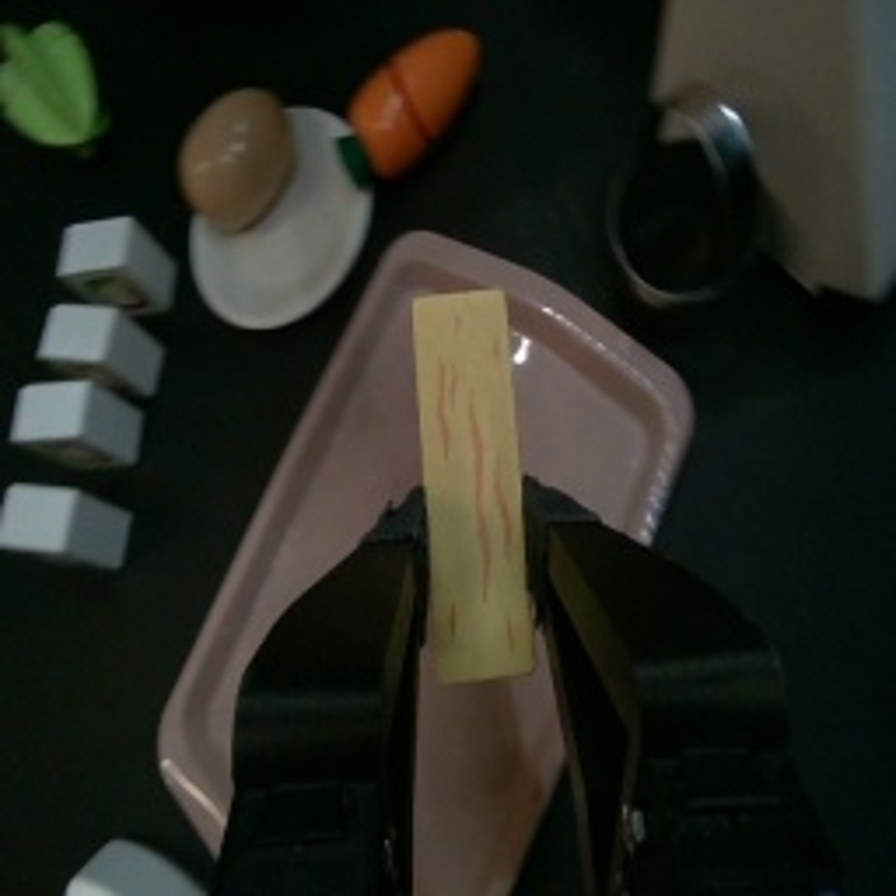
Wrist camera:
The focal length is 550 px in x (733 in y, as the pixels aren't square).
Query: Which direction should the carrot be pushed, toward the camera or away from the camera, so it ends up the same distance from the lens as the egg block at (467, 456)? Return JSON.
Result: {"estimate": "toward the camera"}
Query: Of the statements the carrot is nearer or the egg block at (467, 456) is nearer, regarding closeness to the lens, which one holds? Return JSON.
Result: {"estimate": "the egg block is nearer"}
